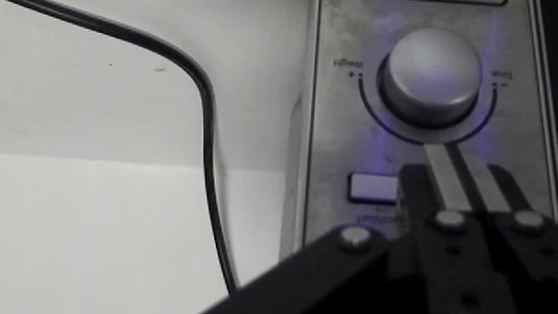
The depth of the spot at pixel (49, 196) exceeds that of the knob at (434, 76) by 323 mm.
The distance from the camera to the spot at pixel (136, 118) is 455 mm.
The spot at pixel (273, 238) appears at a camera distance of 517 mm.
